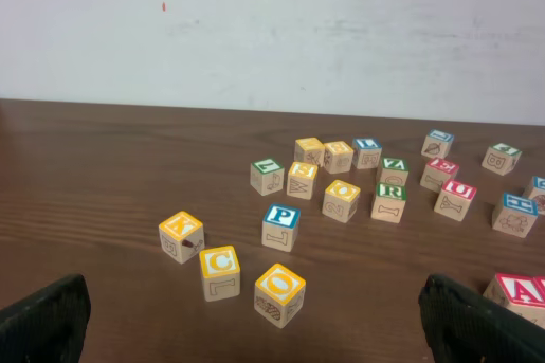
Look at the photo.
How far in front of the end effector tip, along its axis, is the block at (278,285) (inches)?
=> 5.0 in
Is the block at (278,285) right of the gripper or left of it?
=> right
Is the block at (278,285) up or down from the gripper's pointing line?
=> down
